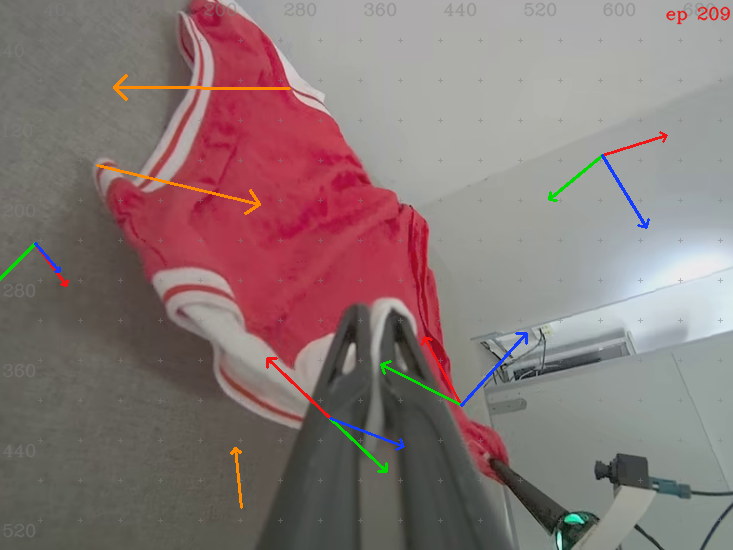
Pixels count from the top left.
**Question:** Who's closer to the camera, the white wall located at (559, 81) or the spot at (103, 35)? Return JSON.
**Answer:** {"estimate": "spot at (103, 35)"}

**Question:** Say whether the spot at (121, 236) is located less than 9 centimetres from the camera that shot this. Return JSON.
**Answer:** {"estimate": false}

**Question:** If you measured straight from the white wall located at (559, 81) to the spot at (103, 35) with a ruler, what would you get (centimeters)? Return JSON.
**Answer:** {"estimate_cm": 65}

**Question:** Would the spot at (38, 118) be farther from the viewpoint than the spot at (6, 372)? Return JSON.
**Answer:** {"estimate": true}

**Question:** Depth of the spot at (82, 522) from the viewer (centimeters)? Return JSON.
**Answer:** {"estimate_cm": 16}

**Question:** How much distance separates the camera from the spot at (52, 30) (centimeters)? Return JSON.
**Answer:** {"estimate_cm": 18}

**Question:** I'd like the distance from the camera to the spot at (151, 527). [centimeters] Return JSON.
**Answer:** {"estimate_cm": 18}

